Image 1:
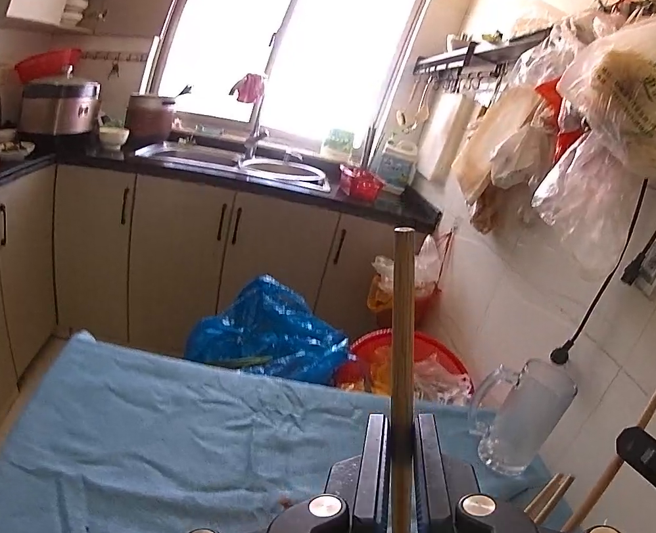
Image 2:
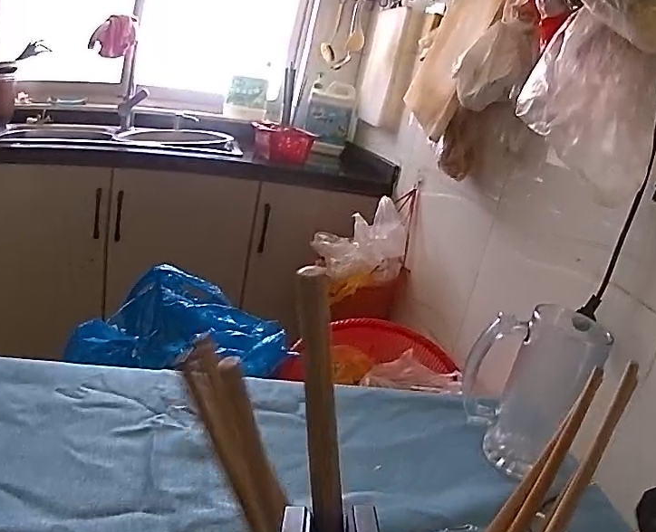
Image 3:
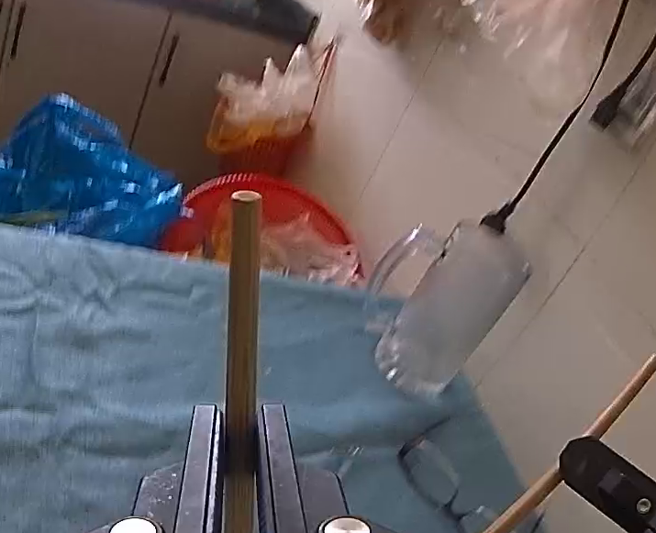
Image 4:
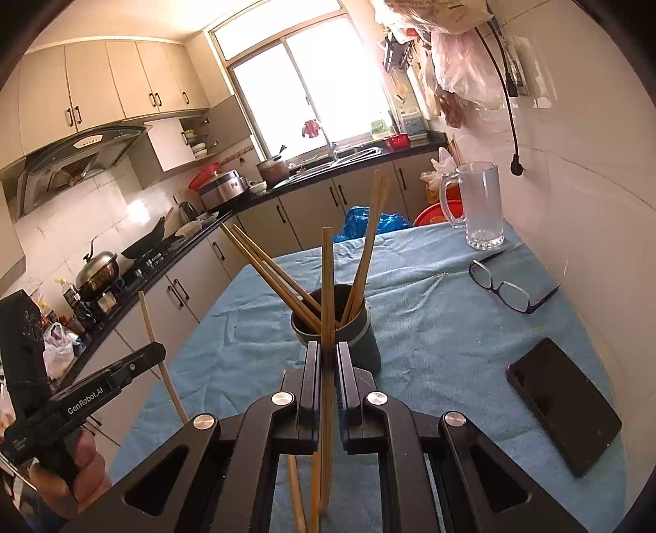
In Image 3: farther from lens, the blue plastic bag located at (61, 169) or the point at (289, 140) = The point at (289, 140)
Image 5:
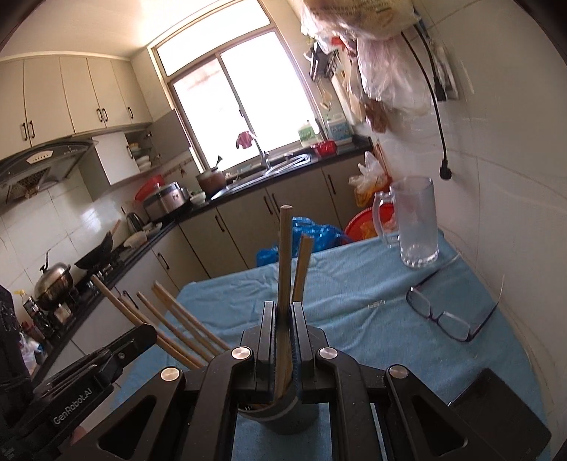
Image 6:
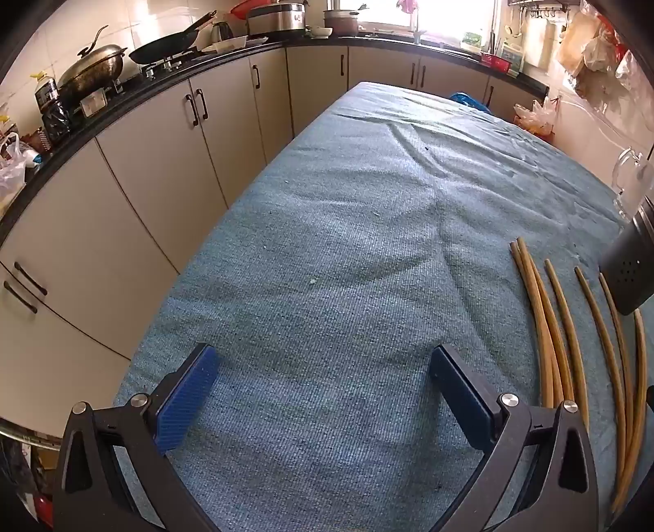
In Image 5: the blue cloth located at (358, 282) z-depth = 15.7 inches
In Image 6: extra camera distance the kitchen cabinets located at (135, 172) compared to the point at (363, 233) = 15.1 inches
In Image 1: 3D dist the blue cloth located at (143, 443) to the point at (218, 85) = 69.1 inches
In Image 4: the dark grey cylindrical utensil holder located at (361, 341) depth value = 9.8 inches
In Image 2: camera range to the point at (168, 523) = 13.1 inches
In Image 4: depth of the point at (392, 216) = 31.1 inches
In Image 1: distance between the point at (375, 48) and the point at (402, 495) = 77.9 inches
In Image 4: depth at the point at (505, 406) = 7.1 inches
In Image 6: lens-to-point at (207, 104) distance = 27.7 inches
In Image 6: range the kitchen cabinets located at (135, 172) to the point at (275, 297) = 29.0 inches
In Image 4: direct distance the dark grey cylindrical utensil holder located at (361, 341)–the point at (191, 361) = 14.1 inches
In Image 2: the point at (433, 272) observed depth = 46.3 inches
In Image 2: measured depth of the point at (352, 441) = 18.6 inches
